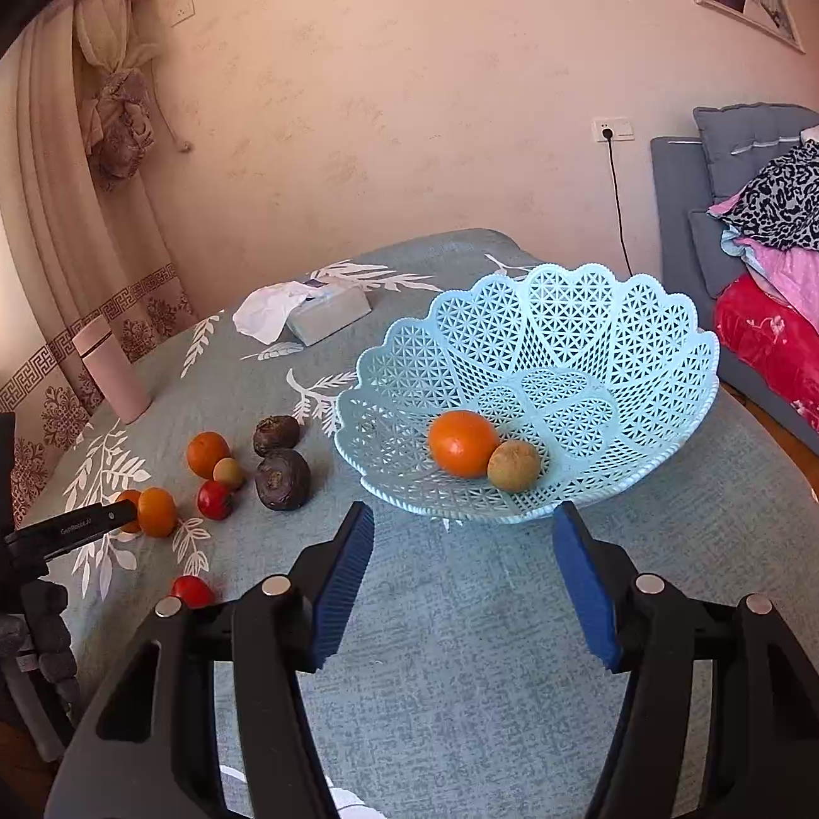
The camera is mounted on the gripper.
Q: If you ran np.fliplr on the photo, which side would the pale blue lattice basket near <595, 368> appear on, right or left? Answer in JSON.
A: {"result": "left"}
Q: Is the small red tomato near <213, 496> neither left of the centre nor in the exact middle of the photo? Answer in JSON.
A: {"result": "no"}
